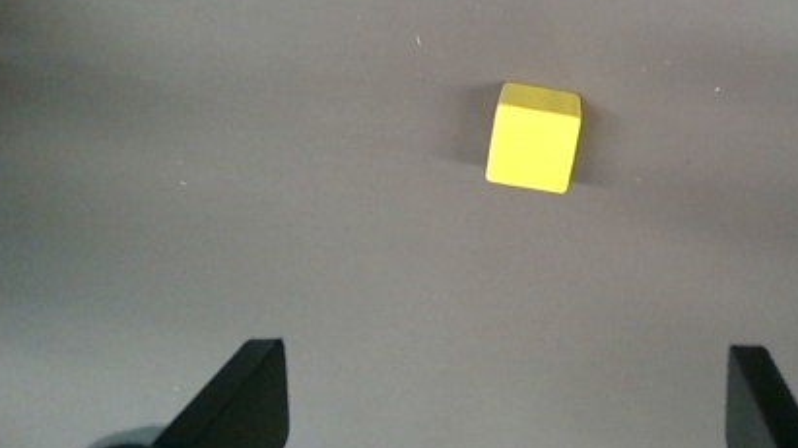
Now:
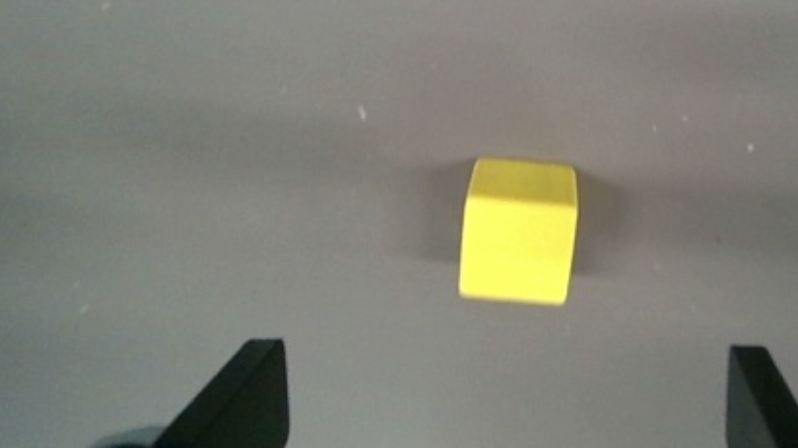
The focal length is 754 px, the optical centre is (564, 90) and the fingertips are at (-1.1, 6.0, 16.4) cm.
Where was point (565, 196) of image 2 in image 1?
[572, 111]
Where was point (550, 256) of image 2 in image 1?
[557, 154]
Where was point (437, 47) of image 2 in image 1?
out of view
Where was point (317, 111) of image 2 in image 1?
[383, 37]
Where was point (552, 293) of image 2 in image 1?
[556, 185]
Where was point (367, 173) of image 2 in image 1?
[417, 89]
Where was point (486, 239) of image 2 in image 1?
[509, 139]
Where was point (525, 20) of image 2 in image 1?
out of view
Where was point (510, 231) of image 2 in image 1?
[528, 135]
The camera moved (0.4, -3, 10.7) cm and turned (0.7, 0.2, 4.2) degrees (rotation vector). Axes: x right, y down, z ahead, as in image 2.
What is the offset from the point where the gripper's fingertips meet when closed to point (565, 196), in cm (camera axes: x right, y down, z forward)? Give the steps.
In image 1: (572, 111)
Lens distortion: small
Without the rotation = (572, 111) rotated by (-0.7, -0.2, -4.2) degrees = (571, 120)
Disparity in y = 120 - 196 = -76 px
Pixels from centre = 120 - 90 = 30 px
Depth = (focal length * move down - pixels from centre * move ahead) / disparity = (754 * (-3) - 30 * 10.7) / (-76) = (-2262 - 321) / (-76) = -2583 / (-76) = 34.0 cm
Right of the camera = (x - centre x) * depth / focal length = (565 - 564) * 34.0 / 754 = 0.0 cm
Down from the camera = (y - centre y) * depth / focal length = (196 - 90) * 34.0 / 754 = 4.8 cm
From the fingertips = (right, down, depth) - fingertips = (0.0, 4.8, 34.0) - (-1.1, 6.0, 16.4) = (1.1, -1.2, 17.6) cm
Would the fingertips close on that exact spot? no
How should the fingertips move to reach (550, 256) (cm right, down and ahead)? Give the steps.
In image 1: (557, 154)
Lens distortion: small
Without the rotation = (557, 154) rotated by (-0.7, -0.2, -4.2) degrees = (559, 164)
Disparity in y = 164 - 256 = -92 px
Pixels from centre = 164 - 90 = 74 px
Depth = (focal length * move down - pixels from centre * move ahead) / disparity = (754 * (-3) - 74 * 10.7) / (-92) = (-2262 - 791.8) / (-92) = -3053.8 / (-92) = 33.2 cm
Right of the camera = (x - centre x) * depth / focal length = (550 - 564) * 33.2 / 754 = -0.6 cm
Down from the camera = (y - centre y) * depth / focal length = (256 - 90) * 33.2 / 754 = 7.3 cm
From the fingertips = (right, down, depth) - fingertips = (-0.6, 7.3, 33.2) - (-1.1, 6.0, 16.4) = (0.5, 1.3, 16.8) cm
Would the fingertips close on that exact spot? no
